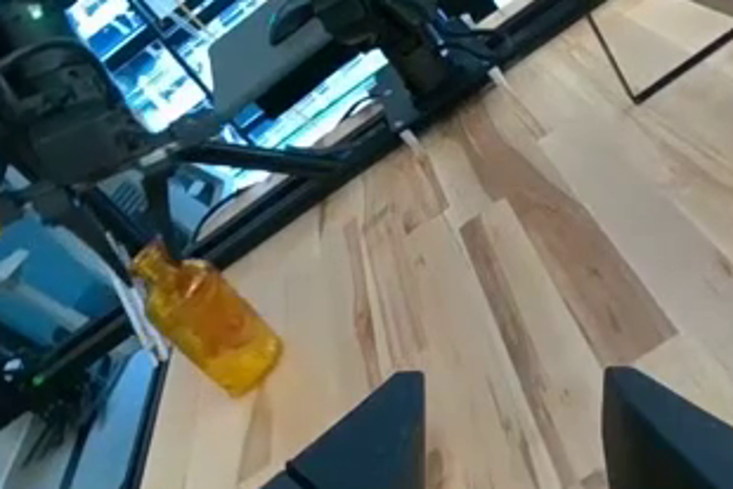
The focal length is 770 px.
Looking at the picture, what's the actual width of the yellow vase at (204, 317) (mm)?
61mm

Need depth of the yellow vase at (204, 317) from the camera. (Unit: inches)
23.2in

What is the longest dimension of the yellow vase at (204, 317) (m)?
0.134m

